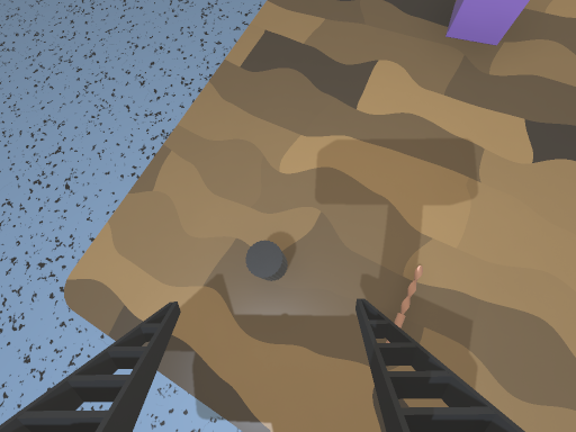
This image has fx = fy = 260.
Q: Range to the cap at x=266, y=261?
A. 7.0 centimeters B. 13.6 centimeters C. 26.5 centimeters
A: B
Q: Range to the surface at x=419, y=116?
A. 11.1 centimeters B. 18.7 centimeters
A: B
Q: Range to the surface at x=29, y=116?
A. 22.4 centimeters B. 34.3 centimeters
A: A
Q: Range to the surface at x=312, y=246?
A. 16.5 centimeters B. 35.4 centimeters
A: A
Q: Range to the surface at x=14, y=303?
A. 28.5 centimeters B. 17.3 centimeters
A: B
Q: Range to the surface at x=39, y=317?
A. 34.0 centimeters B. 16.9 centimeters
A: B
